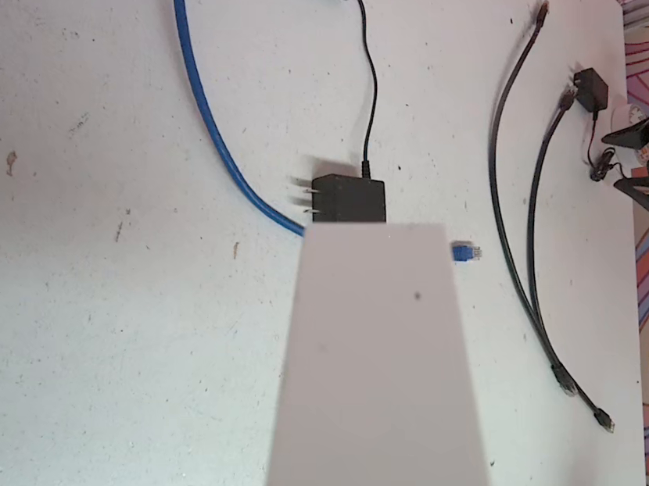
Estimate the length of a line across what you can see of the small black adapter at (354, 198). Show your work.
Real size ≈ 5.3 cm
Opposite edges: (312, 198), (384, 198)
Size in pixels = 384 - 312 = 72 px
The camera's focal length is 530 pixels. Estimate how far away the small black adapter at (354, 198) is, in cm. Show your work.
Distance from the camera = focal length · real size / size in pixels = 530 · 5.3 / 72 = 39.0 cm
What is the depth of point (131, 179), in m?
0.285
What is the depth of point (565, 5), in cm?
71.1
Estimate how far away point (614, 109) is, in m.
0.787
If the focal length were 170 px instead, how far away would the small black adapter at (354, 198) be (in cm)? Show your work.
Distance from the camera = focal length · real size / size in pixels = 170 · 5.3 / 72 = 12.5 cm
